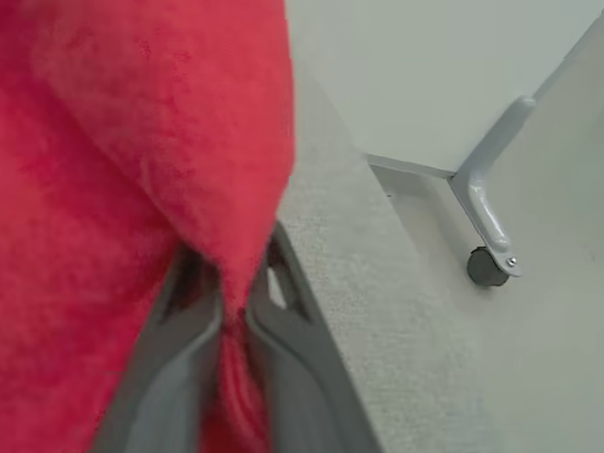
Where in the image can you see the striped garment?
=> not in frame
